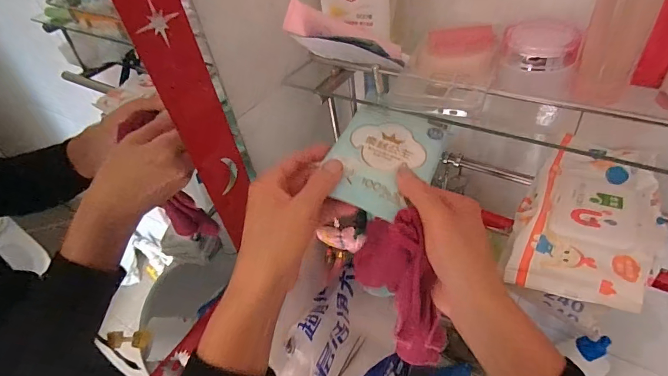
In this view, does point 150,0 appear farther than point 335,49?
No

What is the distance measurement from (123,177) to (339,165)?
8.74 inches

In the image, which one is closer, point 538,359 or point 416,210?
point 538,359

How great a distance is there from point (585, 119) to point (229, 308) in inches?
15.84

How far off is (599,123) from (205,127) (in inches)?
15.81

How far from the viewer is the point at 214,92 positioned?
0.364 meters

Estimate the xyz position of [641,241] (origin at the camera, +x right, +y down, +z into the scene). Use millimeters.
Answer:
(255, 44, 315)

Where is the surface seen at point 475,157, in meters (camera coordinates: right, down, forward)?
(0.188, -0.040, 0.514)

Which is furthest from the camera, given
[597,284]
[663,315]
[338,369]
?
[663,315]

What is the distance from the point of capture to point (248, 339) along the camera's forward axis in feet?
1.006

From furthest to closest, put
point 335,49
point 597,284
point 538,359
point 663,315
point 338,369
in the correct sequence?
point 663,315
point 338,369
point 335,49
point 597,284
point 538,359

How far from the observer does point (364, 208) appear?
0.337 meters

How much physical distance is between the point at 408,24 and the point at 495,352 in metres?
0.336

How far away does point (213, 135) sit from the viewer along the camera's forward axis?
1.240 feet

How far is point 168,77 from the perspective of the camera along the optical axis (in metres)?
0.322

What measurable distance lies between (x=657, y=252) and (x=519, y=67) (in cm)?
19.1

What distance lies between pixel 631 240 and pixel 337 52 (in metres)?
0.312

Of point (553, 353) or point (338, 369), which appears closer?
point (553, 353)

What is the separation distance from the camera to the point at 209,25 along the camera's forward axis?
1.139 feet

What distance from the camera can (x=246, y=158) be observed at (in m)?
0.420

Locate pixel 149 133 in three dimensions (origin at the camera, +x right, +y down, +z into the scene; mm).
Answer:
(-191, -56, 414)

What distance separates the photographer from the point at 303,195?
335mm

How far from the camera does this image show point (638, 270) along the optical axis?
0.301 meters
